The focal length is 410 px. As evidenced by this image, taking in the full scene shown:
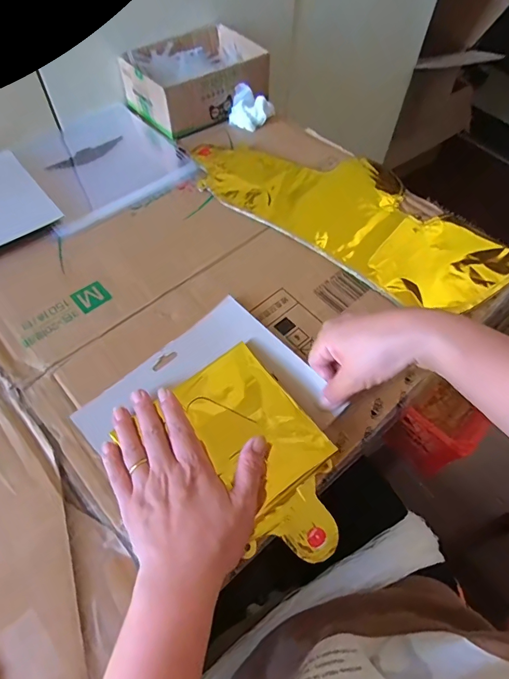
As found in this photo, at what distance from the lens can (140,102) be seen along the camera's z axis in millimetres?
614

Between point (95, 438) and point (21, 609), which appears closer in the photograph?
point (21, 609)

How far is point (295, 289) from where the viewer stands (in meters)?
0.455

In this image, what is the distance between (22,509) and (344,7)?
162.4 centimetres

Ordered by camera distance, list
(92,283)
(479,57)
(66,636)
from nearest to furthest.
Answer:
(66,636)
(92,283)
(479,57)

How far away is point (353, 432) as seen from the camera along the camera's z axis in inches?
14.74

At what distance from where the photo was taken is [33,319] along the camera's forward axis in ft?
1.396

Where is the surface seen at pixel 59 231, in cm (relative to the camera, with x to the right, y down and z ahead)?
(-23.4, -13.0, 49.7)

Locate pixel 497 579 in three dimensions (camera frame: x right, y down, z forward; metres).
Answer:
(0.602, 0.593, 1.024)

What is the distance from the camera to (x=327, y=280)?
467 millimetres

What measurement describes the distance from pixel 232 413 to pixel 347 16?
1518 mm

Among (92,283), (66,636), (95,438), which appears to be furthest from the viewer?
(92,283)

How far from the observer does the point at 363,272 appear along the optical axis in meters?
0.469

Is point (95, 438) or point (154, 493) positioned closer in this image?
point (154, 493)

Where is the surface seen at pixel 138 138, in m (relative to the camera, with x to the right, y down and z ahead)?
(-0.189, -0.328, 0.676)

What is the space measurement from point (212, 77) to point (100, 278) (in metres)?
0.335

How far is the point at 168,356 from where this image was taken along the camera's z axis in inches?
16.00

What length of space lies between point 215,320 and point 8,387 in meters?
0.204

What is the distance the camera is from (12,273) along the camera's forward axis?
0.460 m

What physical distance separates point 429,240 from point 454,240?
1.33 inches

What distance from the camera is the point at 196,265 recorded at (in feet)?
1.526

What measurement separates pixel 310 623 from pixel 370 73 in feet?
5.365

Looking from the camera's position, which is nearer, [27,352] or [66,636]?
[66,636]
